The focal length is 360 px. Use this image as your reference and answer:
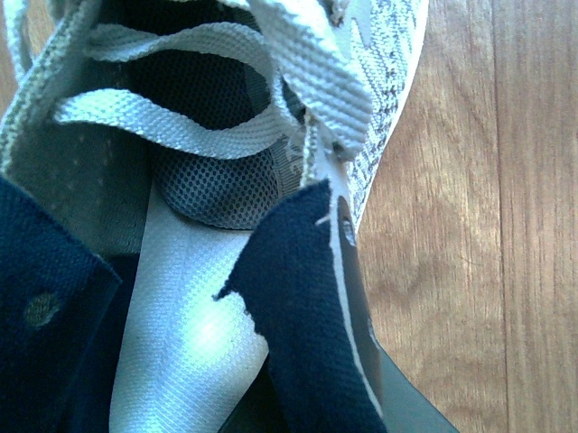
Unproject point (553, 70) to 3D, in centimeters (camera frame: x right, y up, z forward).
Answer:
(9.6, 5.4, 12.9)

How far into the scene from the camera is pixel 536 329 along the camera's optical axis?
13.8 centimetres

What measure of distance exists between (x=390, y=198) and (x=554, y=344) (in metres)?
0.084

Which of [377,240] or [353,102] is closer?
[353,102]

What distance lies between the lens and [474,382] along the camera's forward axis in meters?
0.146

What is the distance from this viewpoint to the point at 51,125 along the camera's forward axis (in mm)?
66

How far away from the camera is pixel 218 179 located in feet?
0.360

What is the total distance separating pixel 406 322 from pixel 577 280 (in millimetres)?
64

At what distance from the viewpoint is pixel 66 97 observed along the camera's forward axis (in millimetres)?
67

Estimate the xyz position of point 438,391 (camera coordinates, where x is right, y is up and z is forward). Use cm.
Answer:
(6.3, -7.2, 14.9)

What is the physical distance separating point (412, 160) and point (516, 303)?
0.225 ft

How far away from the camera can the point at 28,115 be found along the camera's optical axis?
0.201 ft

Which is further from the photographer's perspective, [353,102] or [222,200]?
[222,200]

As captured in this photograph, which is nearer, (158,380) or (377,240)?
(158,380)

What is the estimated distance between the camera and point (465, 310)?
0.468ft

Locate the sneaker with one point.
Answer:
(198, 298)

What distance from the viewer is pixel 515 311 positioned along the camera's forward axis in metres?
0.139

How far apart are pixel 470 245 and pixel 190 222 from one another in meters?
0.106
